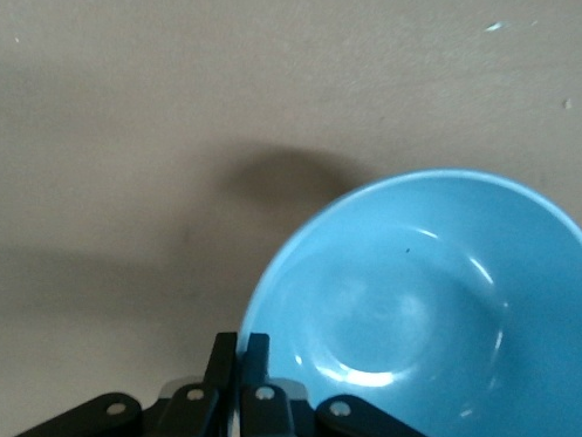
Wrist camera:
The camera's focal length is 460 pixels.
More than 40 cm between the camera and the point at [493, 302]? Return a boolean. false
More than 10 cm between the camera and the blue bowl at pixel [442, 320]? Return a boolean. true
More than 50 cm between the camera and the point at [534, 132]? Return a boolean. false
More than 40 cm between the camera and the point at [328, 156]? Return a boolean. false
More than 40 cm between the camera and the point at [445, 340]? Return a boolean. false
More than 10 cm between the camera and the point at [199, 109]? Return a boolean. true
